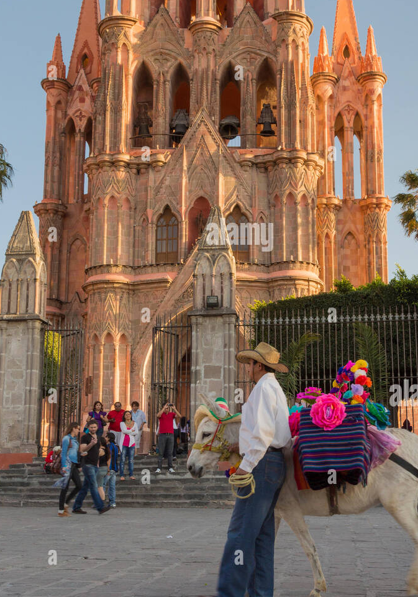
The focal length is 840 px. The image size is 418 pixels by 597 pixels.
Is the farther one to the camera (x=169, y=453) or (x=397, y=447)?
(x=169, y=453)

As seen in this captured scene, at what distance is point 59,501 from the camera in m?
14.9

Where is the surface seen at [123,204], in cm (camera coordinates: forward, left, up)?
(3702, 375, 414)

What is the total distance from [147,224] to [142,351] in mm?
5913

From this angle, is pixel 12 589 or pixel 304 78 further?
pixel 304 78

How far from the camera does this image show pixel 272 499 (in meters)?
5.66

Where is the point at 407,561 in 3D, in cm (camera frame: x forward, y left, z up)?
(801, -189, -249)

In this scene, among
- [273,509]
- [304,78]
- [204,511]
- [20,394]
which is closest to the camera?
[273,509]

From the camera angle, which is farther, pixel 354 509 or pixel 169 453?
pixel 169 453

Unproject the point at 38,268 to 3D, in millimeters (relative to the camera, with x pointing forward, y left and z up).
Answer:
(20417, 4107, 725)

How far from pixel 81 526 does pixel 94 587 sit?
246 inches

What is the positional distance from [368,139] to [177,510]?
29980 mm

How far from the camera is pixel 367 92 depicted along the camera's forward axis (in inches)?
1694

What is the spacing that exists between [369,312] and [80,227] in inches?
827

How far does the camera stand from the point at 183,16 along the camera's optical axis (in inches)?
1642

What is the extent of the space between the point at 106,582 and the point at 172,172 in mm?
31428

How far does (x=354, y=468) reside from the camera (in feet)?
18.0

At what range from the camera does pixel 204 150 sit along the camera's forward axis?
37.0 metres

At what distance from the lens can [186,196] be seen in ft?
120

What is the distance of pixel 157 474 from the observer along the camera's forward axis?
59.7 feet

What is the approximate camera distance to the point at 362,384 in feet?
19.7

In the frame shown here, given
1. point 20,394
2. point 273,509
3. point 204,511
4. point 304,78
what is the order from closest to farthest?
1. point 273,509
2. point 204,511
3. point 20,394
4. point 304,78

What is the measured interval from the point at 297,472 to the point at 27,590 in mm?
2171
